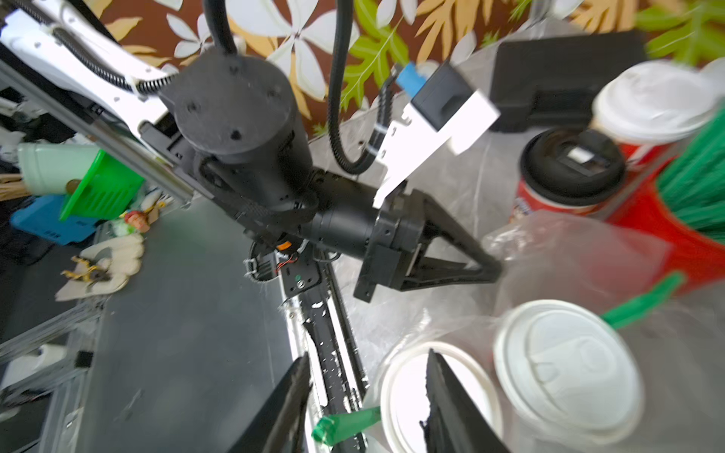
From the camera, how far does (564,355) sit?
0.179m

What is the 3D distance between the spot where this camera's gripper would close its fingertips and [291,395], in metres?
0.030

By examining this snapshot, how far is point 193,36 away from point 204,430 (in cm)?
62.3

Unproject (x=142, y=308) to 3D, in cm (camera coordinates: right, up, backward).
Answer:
(-46.8, -16.6, -54.5)

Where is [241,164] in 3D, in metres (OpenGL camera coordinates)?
(-0.060, 0.029, -0.129)

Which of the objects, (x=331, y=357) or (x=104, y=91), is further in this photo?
(x=331, y=357)

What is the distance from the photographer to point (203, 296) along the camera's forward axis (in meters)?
0.516

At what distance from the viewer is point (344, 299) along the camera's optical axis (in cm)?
43.6

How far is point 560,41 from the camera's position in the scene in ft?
1.585

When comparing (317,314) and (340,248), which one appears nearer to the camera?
(340,248)

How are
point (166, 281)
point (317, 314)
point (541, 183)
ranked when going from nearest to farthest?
point (541, 183)
point (317, 314)
point (166, 281)

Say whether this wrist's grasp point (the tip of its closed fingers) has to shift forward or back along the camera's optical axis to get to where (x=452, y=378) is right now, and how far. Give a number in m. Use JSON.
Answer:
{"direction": "back", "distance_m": 0.017}

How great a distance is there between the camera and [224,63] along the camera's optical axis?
139 millimetres

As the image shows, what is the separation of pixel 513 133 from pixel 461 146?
426 millimetres

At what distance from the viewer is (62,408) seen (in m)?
0.485

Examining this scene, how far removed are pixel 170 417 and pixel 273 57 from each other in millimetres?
647

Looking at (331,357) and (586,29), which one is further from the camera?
(586,29)

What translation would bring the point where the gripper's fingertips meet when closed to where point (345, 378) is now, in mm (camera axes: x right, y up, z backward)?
(-24, -162, -286)

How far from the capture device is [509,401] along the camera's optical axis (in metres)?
0.189

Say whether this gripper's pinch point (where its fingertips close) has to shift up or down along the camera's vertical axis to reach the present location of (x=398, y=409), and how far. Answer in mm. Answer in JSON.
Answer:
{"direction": "down", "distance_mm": 79}

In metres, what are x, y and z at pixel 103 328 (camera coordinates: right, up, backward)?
(-0.557, -0.207, -0.549)

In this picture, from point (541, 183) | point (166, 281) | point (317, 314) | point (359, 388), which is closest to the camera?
point (541, 183)

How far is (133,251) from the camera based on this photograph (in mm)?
616

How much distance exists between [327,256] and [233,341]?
217mm

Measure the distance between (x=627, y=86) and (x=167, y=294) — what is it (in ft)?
2.607

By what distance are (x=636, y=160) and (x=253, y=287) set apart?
0.584m

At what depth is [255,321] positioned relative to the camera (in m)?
0.460
